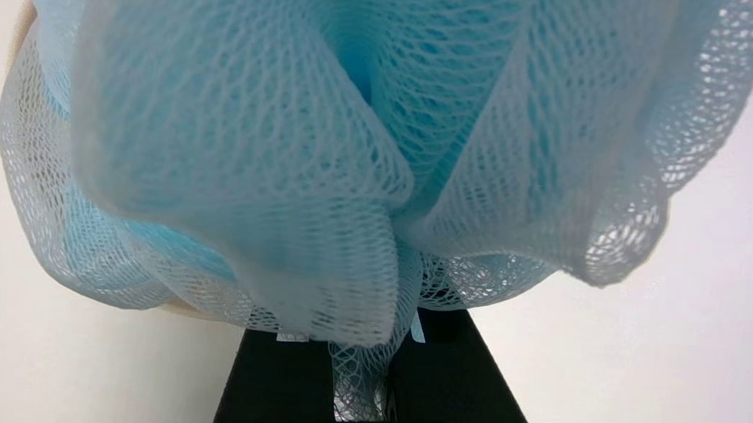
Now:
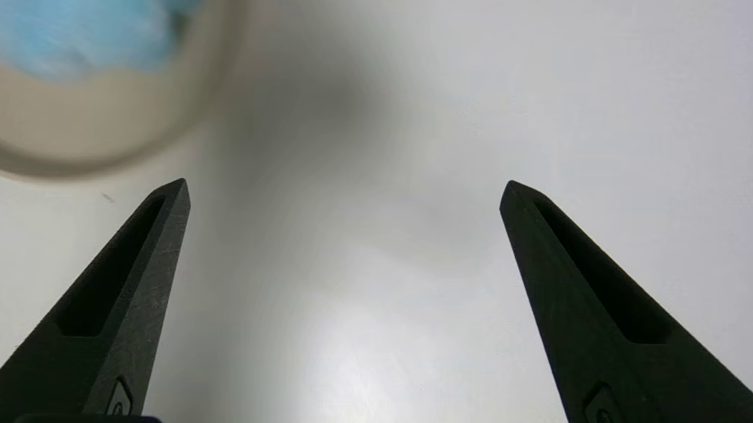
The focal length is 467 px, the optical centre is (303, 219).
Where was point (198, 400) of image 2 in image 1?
out of view
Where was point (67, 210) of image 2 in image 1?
[171, 324]
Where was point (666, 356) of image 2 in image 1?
on the gripper
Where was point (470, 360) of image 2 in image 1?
out of view
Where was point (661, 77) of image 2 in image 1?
out of view
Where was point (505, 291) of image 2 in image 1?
out of view
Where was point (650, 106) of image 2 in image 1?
out of view
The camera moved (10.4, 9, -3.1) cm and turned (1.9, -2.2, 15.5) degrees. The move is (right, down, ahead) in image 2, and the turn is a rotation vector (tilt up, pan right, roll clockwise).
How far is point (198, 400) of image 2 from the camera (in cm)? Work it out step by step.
In image 1: out of view, so can't triangulate
Depth by eye ≈ 29.5 cm
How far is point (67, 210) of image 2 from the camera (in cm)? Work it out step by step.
In image 1: (171, 324)
Lens distortion: small
With the camera's turn undone = (171, 324) rotated by (-1.9, 2.2, -15.5) degrees = (224, 368)
Disparity in y = 368 - 210 = 158 px
Pixels from centre = 368 - 219 = 149 px
Depth = (focal length · move down - pixels from centre · move ahead) / disparity = (467 · 9 - 149 · (-3.1)) / 158 = (4203 - (-461.9)) / 158 = 4664.9 / 158 = 29.5 cm
